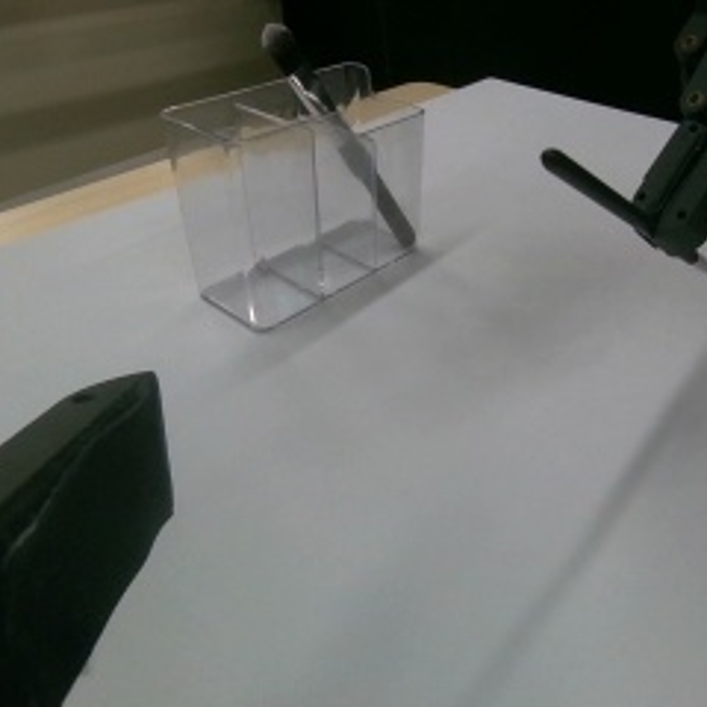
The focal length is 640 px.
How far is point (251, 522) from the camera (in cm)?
23.7
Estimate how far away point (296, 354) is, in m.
0.315
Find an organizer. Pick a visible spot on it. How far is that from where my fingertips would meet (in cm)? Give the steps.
Where the fingertips would meet: pixel (455, 397), depth: about 11.4 cm
Organizer: pixel (299, 184), depth: about 30.0 cm
Ahead = object depth - fingertip depth = 30.0 - 11.4 = 18.6 cm
Right of the fingertips: about -5.8 cm
Down from the fingertips: about -8.8 cm
Straight-line distance = sqrt(ahead^2 + right^2 + down^2) = sqrt(18.6^2 + (-5.8)^2 + (-8.8)^2) = 21.4 cm
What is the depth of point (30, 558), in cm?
6.1
